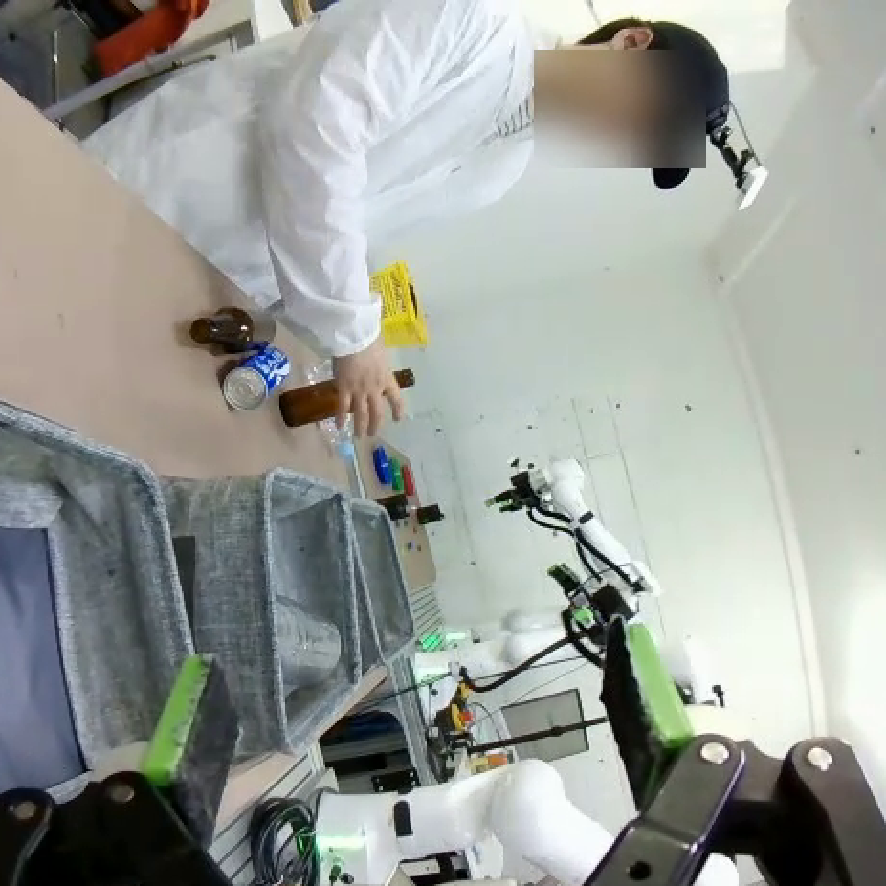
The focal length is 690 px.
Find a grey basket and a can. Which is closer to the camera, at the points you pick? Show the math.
Grey basket: pixel (266, 540), depth ≈ 48.7 cm
Can: pixel (263, 372), depth ≈ 77.3 cm
Depths: 48.7 < 77.3
Closer: grey basket
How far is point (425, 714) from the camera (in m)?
2.175
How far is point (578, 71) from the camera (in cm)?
81.3
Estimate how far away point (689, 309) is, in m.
3.772
